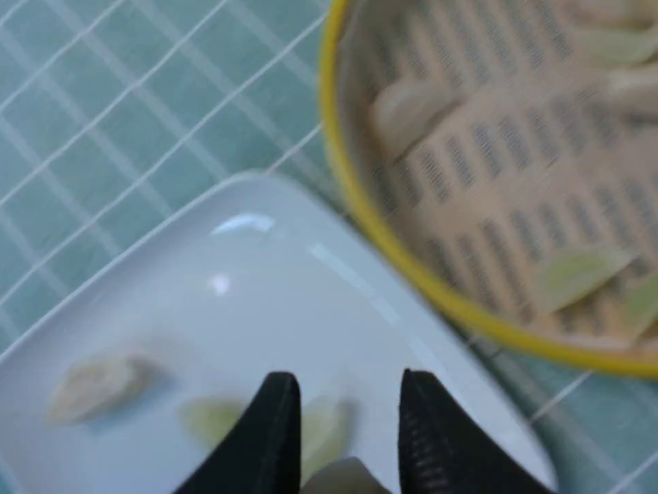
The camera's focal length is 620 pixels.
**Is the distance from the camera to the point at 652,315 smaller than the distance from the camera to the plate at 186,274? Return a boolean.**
True

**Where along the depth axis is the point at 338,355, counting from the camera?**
33.1 centimeters.

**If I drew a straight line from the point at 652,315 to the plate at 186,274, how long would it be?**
23.9 centimeters.

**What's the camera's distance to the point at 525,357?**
31.8 centimeters.

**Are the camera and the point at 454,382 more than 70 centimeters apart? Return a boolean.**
False

